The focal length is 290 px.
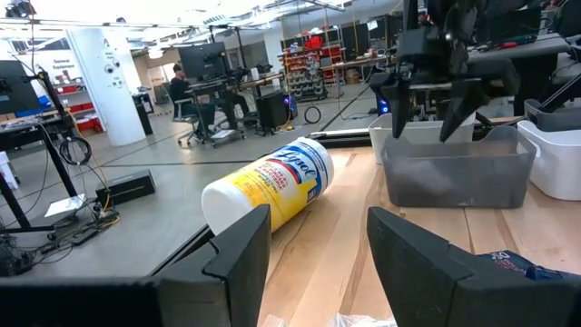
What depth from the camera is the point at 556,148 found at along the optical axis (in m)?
0.40

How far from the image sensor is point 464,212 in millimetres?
429

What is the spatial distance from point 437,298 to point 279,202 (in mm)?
365

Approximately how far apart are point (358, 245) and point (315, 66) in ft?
16.02

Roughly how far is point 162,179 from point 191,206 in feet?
3.19

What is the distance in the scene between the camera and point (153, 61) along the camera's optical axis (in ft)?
17.31

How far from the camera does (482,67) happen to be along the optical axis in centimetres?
34.4

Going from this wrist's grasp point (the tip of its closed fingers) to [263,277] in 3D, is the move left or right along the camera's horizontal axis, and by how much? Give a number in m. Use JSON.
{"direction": "left", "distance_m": 0.020}

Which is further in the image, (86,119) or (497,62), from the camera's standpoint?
(86,119)

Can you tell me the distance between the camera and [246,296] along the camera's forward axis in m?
0.07

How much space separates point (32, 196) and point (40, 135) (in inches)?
57.94

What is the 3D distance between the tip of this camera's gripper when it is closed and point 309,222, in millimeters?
378

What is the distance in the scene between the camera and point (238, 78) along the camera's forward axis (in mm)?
4225

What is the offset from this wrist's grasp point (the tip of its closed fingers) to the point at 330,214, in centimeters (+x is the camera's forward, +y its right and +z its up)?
(37.9, 5.3, -5.9)

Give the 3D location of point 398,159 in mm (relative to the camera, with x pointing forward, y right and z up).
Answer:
(450, 162, 13)

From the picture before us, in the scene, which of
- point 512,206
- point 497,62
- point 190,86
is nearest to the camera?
point 497,62

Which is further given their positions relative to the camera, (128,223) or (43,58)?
(43,58)

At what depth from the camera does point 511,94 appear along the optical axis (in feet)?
1.12

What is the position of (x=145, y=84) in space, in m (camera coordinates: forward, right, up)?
(5.305, -2.677, 1.502)

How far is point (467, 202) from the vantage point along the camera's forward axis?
442mm

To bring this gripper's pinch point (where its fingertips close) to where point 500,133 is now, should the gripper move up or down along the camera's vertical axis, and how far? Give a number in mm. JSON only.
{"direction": "up", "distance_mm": 79}

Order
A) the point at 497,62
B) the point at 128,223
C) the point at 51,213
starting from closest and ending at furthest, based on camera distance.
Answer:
1. the point at 497,62
2. the point at 128,223
3. the point at 51,213

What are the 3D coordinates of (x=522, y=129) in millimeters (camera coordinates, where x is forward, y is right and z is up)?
(481, 380, 63)

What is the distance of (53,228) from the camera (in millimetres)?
2611

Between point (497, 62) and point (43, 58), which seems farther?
point (43, 58)

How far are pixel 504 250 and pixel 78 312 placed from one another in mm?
400

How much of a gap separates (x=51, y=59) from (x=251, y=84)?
3.06m
